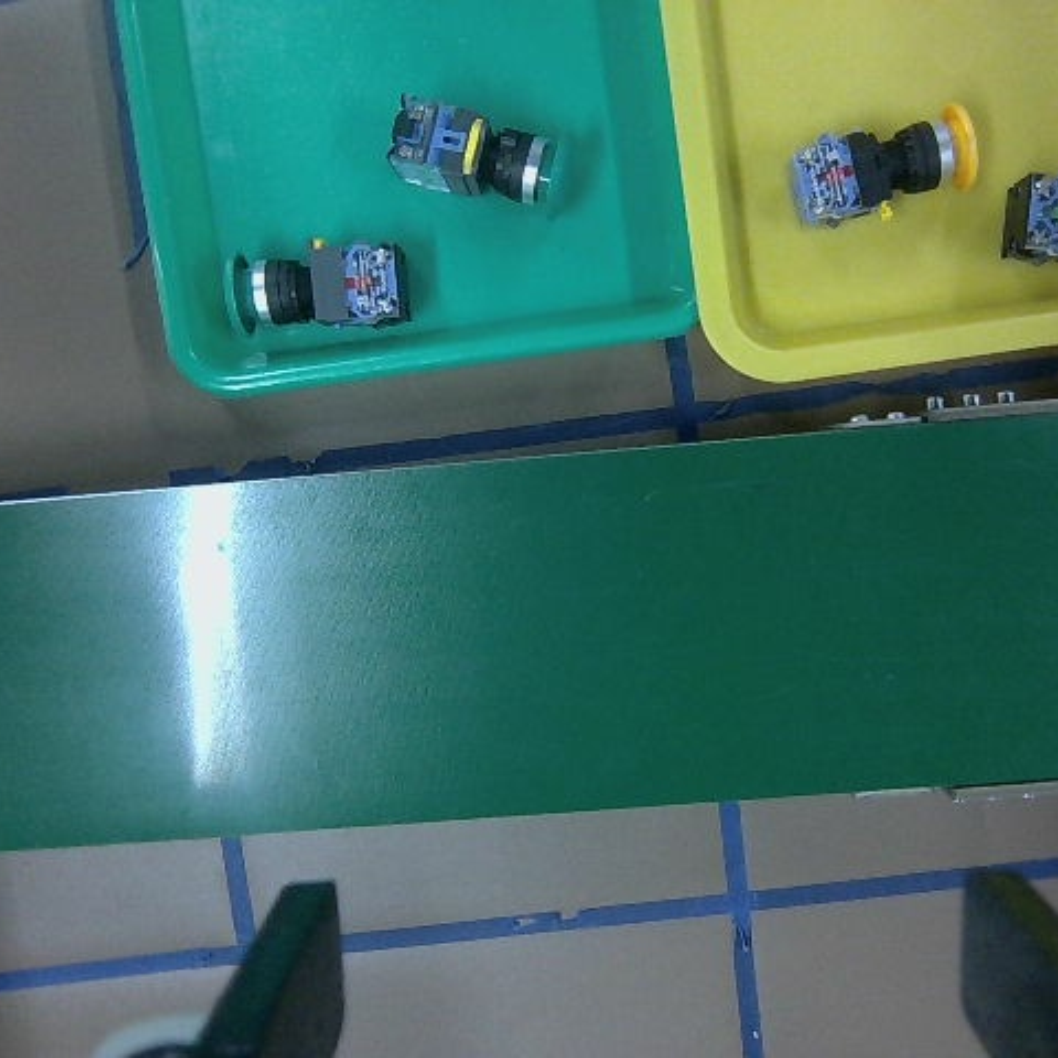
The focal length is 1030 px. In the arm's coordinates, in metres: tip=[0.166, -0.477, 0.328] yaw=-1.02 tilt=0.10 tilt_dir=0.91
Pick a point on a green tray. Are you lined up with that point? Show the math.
Green tray: pixel (263, 104)
Going straight down, the gripper lands at: (624, 659)
Error right in the image ≈ -0.162 m
Error up in the image ≈ 0.257 m
Image right, in the arm's axes = (cos(yaw), sin(yaw)) = (cos(-1.02), sin(-1.02)) = (0.523, -0.852)
Image up, in the arm's axes = (-sin(yaw), cos(yaw)) = (0.852, 0.523)
Move = error right × image right + error up × image up = -0.162 × (0.523, -0.852) + 0.257 × (0.852, 0.523) = (0.134, 0.272) m
Target = tip + move = (0.166, -0.477) + (0.134, 0.272) = (0.300, -0.205) m
Length of the move = √(0.134² + 0.272²) = 0.303 m
Lined up (within 0.02 m)? 0.303 ≥ 0.02, so no
